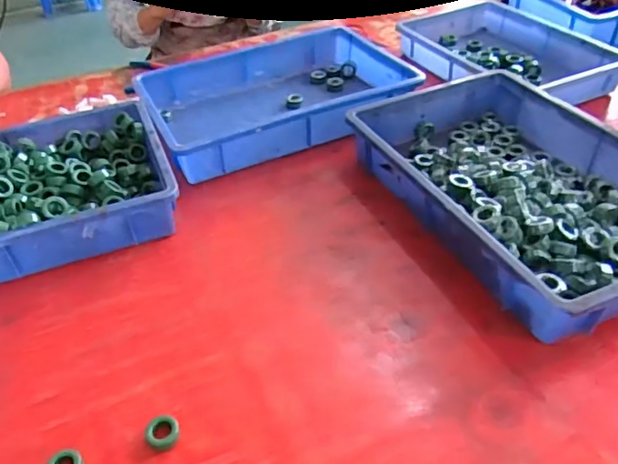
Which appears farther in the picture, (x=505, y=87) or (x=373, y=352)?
(x=505, y=87)

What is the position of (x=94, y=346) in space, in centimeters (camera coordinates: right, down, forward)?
(-23.5, 12.5, 56.5)

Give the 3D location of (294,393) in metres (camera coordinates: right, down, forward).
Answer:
(-0.014, 0.160, 0.524)

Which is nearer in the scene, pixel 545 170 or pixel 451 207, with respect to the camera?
pixel 451 207

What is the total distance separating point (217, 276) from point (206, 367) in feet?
0.45

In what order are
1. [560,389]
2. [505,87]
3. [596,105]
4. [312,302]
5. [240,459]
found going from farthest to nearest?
[596,105], [505,87], [312,302], [560,389], [240,459]

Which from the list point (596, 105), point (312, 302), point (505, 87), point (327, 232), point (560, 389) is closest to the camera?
point (560, 389)

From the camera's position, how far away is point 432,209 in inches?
26.08

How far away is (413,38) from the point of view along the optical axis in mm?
1064

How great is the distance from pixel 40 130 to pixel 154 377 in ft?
1.60

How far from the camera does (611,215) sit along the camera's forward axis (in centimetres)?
66.8

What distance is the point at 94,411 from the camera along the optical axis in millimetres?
512

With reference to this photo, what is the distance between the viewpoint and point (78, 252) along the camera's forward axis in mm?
670

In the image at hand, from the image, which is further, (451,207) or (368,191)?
(368,191)

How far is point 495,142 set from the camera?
0.82 metres

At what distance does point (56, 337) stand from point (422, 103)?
60.8cm

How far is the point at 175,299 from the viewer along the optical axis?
2.047ft

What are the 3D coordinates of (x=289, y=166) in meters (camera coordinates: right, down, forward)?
(-0.032, -0.104, 0.844)

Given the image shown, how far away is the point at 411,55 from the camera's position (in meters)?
1.07

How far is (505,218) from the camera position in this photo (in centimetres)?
60.4

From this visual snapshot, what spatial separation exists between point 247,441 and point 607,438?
1.059 feet

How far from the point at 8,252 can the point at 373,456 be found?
482 millimetres

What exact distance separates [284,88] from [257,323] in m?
0.56
